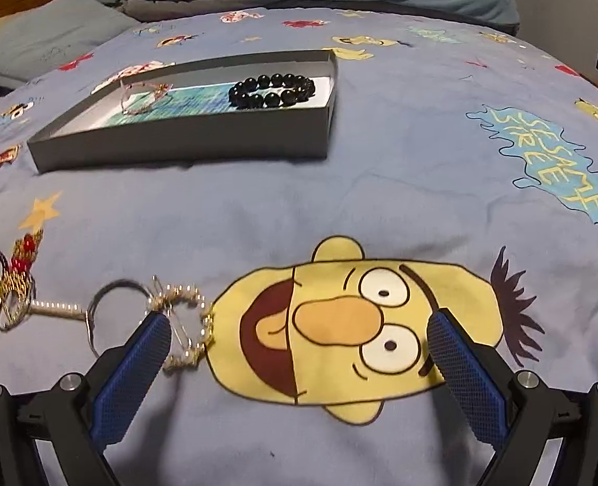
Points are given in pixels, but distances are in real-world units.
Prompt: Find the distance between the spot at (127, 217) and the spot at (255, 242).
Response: 3.6 in.

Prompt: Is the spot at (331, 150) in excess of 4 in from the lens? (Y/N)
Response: Y.

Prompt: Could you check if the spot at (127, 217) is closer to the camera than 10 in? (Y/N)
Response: Y.

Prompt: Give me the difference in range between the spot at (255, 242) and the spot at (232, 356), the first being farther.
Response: 1.3 in.

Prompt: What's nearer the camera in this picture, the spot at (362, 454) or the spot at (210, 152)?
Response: The spot at (362, 454).

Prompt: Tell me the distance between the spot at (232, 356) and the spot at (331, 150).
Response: 6.0 in.

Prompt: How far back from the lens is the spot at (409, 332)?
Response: 4.9 in.

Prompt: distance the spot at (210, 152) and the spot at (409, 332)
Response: 6.7 in.

